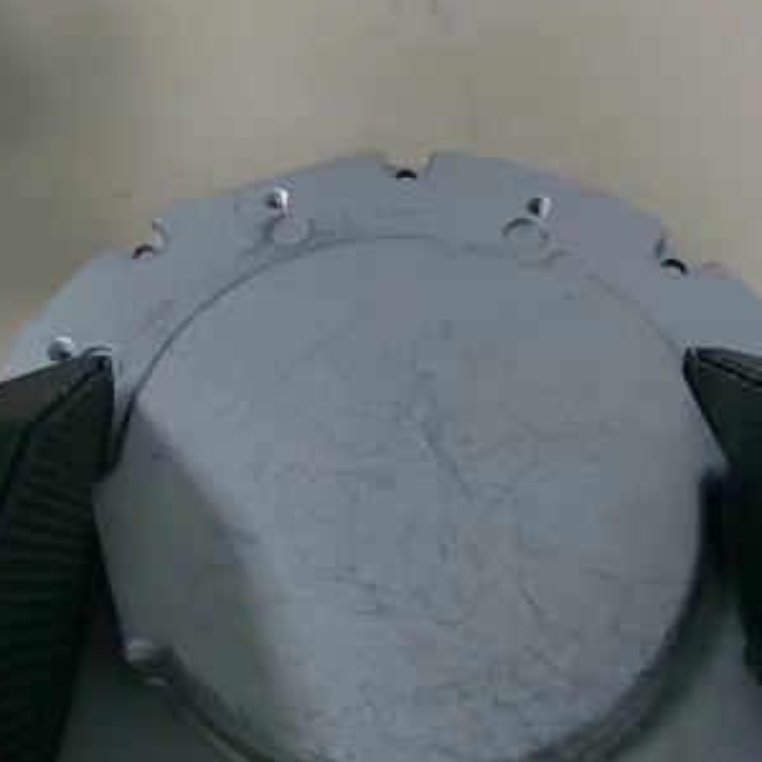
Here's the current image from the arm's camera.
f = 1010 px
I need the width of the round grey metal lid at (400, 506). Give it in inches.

2.7 inches.

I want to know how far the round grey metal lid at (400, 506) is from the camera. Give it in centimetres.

8.9 centimetres.

